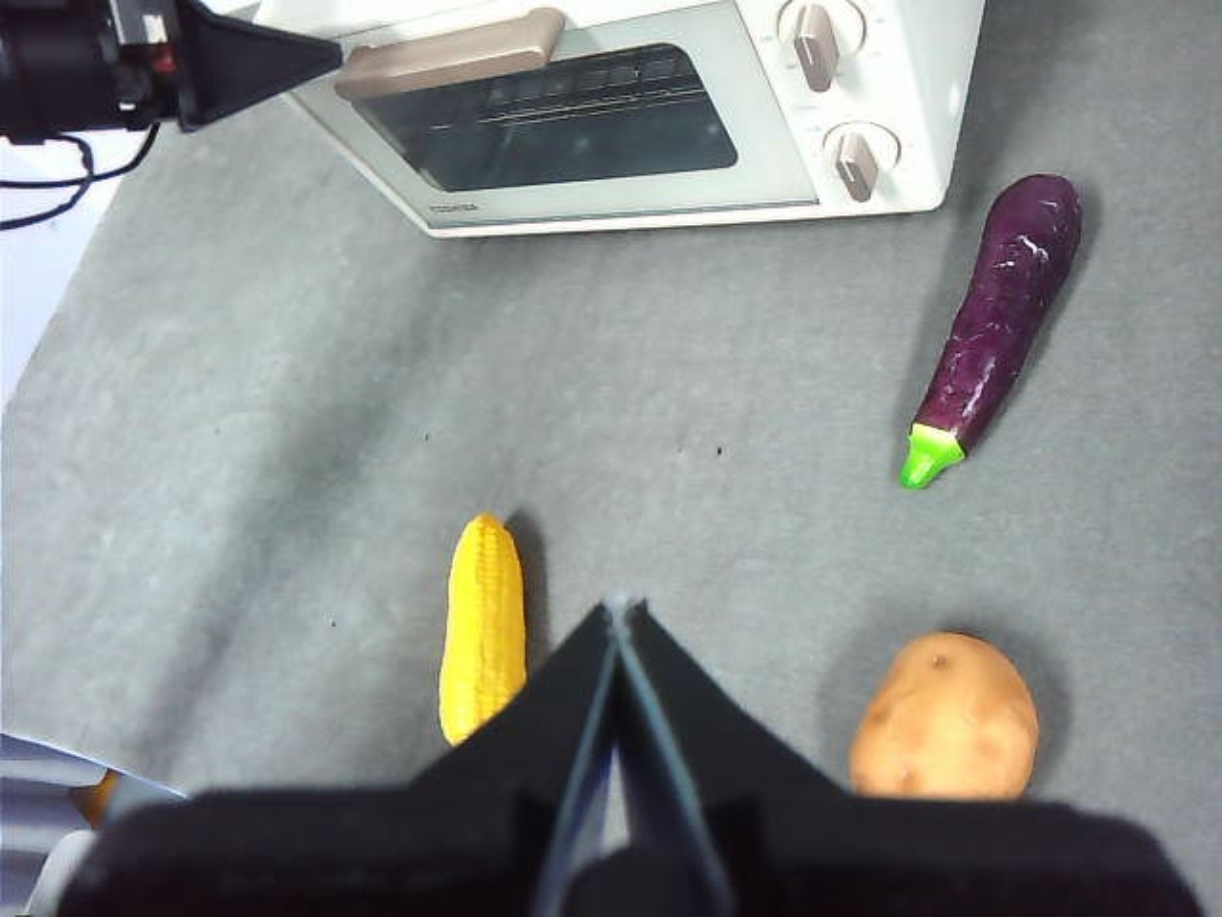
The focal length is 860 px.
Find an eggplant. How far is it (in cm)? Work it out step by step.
Location: (1033, 224)
Edge pixels: (947, 465), (1052, 176)
Size in pixels = sqrt((1052 - 947)^2 + (465 - 176)^2) = 307 px
Real size: about 15.0 cm
Distance from the camera = focal length * real size / size in pixels = 860 * 15.0 / 307 = 42.0 cm
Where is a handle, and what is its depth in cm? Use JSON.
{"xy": [510, 46], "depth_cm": 39.1}
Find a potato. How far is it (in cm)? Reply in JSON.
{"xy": [948, 730], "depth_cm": 32.7}
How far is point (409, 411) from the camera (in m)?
0.607
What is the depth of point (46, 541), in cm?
73.7
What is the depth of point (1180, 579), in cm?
36.3
